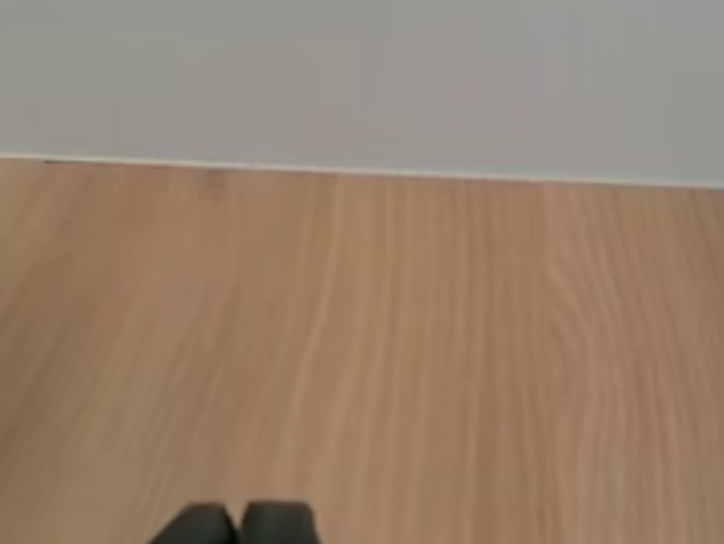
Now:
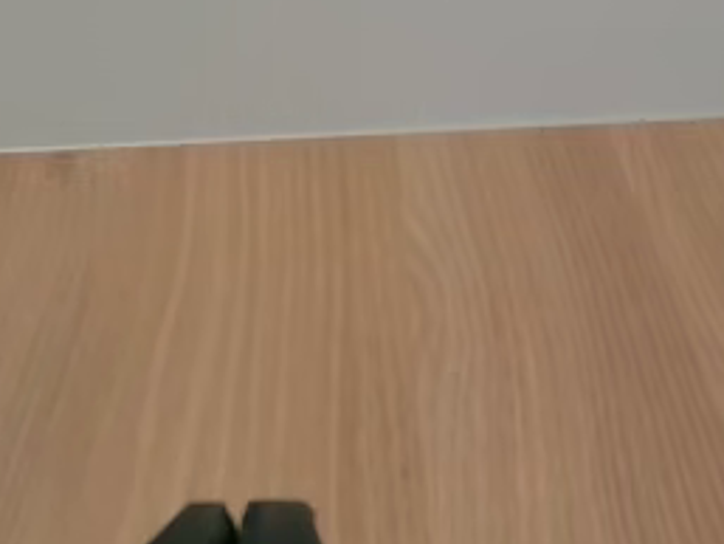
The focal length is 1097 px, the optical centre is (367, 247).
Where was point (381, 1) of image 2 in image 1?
[543, 48]
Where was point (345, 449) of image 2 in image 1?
[481, 495]
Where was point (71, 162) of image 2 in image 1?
[221, 179]
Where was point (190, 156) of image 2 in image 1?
[336, 184]
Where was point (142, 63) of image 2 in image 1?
[300, 89]
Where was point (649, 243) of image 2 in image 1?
out of view
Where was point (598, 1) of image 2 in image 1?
out of view
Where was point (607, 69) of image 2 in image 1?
out of view
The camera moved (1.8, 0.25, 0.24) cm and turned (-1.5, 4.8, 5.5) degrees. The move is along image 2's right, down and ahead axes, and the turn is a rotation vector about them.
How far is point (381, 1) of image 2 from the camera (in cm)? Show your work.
Match in image 1: (543, 48)
Lens distortion: small
With the camera's turn undone = (543, 48) rotated by (1.5, -4.8, -5.5) degrees = (429, 9)
Shift in x = 429 - 381 = 48 px
Pixels from centre = 429 - 367 = 62 px
Depth = (focal length × move right - pixels from centre × move ahead) / shift = (1097 × 1.8 - 62 × 0.24) / 48 = (1974.6 - 14.88) / 48 = 1959.72 / 48 = 40.8 cm
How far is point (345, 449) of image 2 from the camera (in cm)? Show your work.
Match in image 1: (481, 495)
Lens distortion: small
With the camera's turn undone = (481, 495) rotated by (1.5, -4.8, -5.5) degrees = (410, 456)
Shift in x = 410 - 345 = 65 px
Pixels from centre = 410 - 367 = 43 px
Depth = (focal length × move right - pixels from centre × move ahead) / shift = (1097 × 1.8 - 43 × 0.24) / 65 = (1974.6 - 10.32) / 65 = 1964.28 / 65 = 30.2 cm
